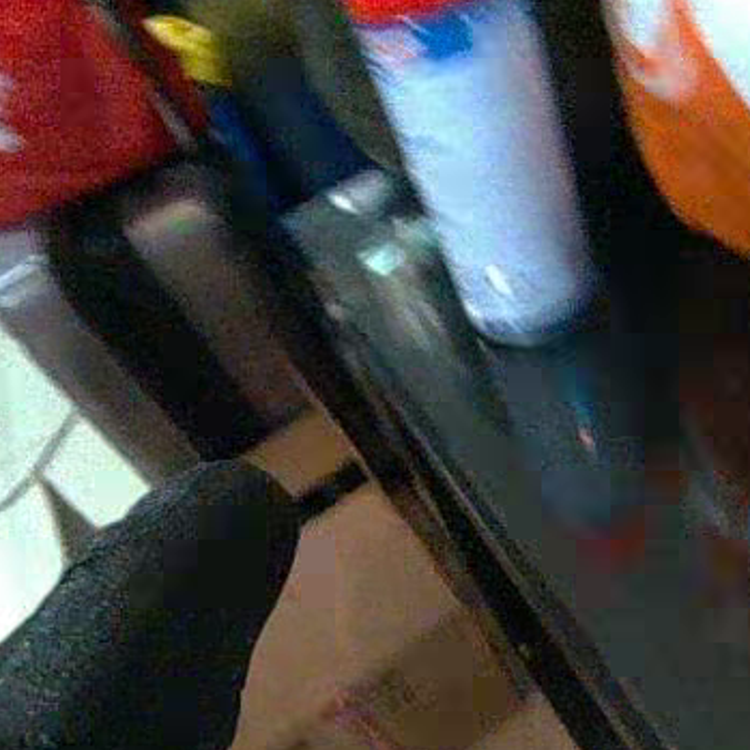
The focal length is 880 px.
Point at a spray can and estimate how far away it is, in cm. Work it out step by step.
Position in the image: (469, 149)
Endpoints: (396, 139), (555, 100)
Apparent size = sqrt((555 - 396)^2 + (139 - 100)^2) = 164 px
Actual size: about 6.6 cm
Depth = focal length * actual size / apparent size = 880 * 6.6 / 164 = 35.4 cm
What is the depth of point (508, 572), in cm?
36.5
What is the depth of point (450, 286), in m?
0.461
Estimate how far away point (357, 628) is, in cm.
78.2
